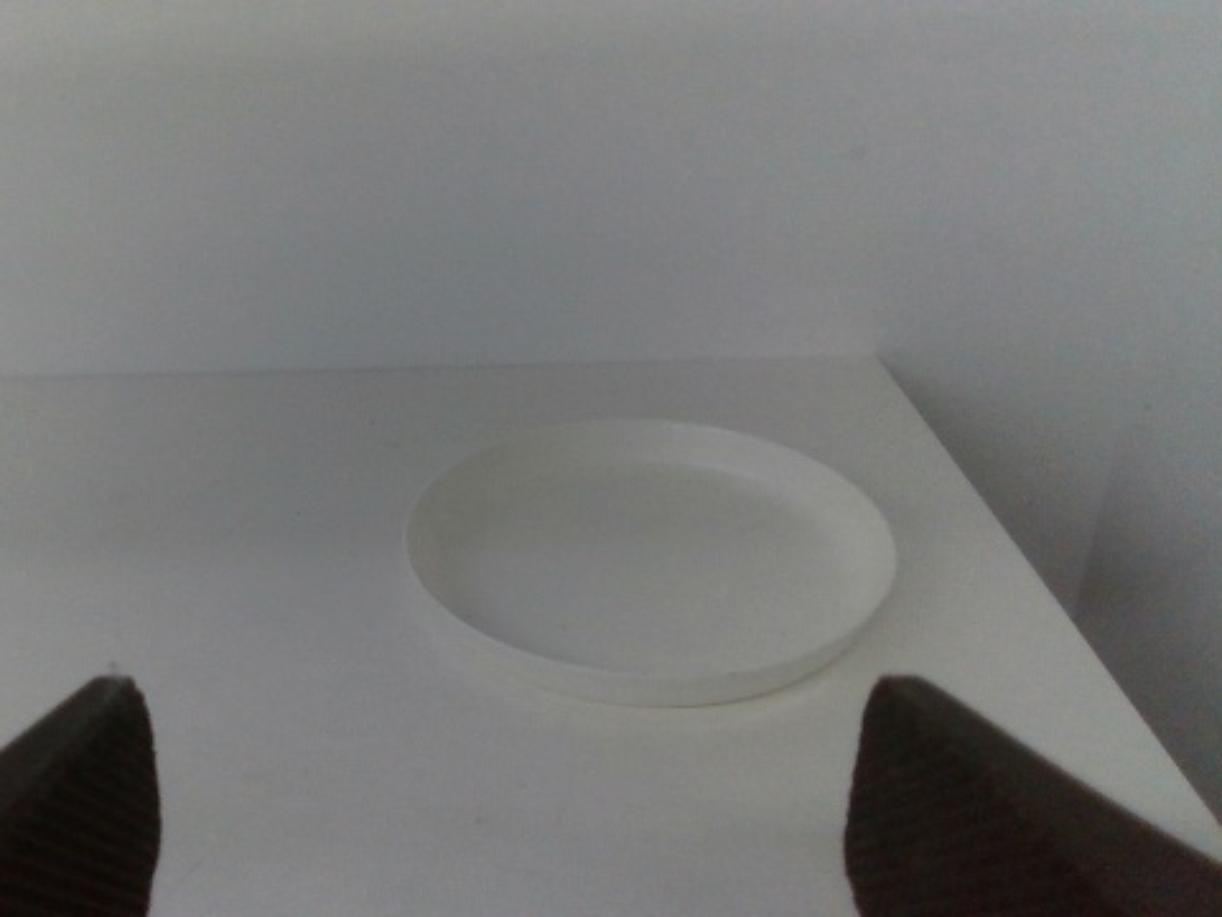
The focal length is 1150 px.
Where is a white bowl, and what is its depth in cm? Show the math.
Pixel: (653, 556)
Opposite edges: (411, 564), (897, 564)
Apparent span = 897 - 411 = 486 px
True span: about 18.3 cm
Depth = focal length * true span / apparent span = 1150 * 18.3 / 486 = 43.3 cm
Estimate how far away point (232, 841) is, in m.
0.341
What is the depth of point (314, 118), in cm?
58.9
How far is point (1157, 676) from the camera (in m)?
0.614
